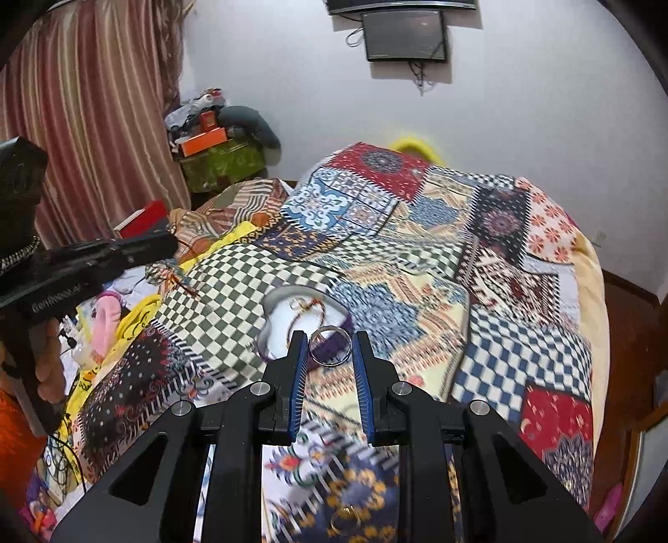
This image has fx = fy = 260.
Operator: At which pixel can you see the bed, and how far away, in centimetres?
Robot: column 522, row 334, 24.0 centimeters
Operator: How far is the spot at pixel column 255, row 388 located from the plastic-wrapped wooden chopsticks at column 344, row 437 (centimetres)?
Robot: Can't see any plastic-wrapped wooden chopsticks
